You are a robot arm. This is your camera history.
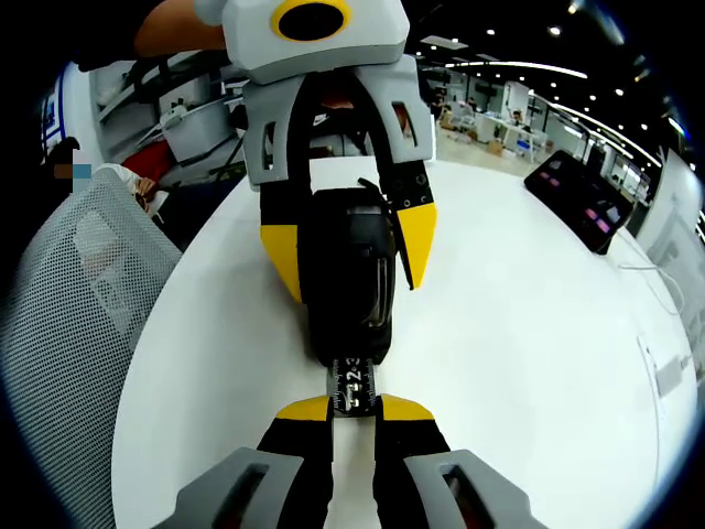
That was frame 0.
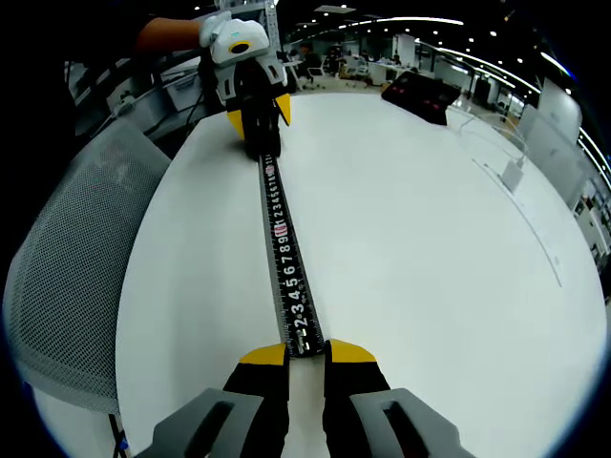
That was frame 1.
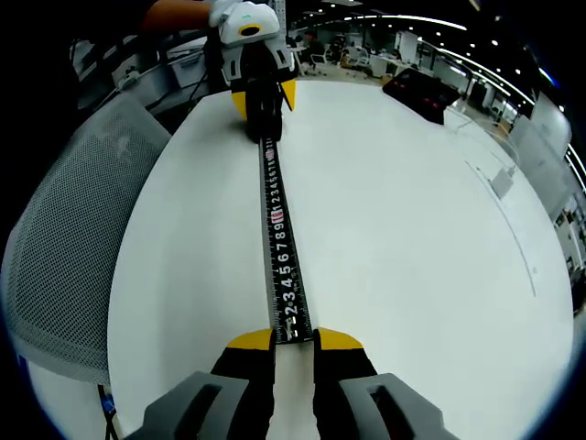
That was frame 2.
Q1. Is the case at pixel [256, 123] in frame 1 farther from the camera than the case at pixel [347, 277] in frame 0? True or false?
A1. true

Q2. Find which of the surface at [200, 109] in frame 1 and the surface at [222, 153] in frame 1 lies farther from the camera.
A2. surface at [200, 109] in frame 1

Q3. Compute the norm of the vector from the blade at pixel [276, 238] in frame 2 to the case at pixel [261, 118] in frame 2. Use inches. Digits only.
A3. 6.9

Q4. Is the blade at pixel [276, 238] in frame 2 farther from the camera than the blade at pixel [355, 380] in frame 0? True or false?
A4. true

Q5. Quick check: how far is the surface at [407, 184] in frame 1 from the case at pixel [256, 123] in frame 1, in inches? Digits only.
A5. 8.3

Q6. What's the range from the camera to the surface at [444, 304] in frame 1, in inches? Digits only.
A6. 5.4

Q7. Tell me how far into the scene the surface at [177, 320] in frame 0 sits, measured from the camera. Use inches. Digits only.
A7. 6.5

